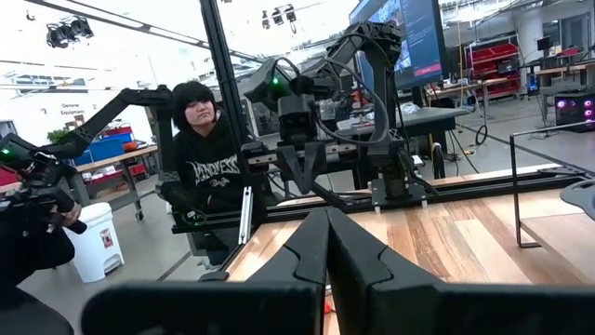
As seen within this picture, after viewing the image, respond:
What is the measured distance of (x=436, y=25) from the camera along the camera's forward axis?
89.2 cm

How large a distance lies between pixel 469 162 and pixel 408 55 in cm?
303.6

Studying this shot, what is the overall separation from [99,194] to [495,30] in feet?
19.735

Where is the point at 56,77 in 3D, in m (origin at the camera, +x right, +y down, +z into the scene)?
(-3.290, -1.252, 4.092)

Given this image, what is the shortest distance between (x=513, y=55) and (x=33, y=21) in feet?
22.004

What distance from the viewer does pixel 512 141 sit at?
44.7 cm

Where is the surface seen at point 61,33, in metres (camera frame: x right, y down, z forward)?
(-3.103, -1.794, 3.953)

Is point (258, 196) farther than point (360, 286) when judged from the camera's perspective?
Yes

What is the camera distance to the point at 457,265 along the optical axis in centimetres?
46.6

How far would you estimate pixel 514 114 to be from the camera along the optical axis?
465.5cm

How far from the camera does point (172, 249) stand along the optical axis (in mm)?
3103

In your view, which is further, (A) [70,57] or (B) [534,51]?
(B) [534,51]

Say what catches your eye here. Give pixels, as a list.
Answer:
- person (206,140)

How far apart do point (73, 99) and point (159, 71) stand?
1241mm

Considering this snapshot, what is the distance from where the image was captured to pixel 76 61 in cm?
414.8

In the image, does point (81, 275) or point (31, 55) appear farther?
point (31, 55)

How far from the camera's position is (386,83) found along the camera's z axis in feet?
2.245

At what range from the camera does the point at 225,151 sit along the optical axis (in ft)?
2.999
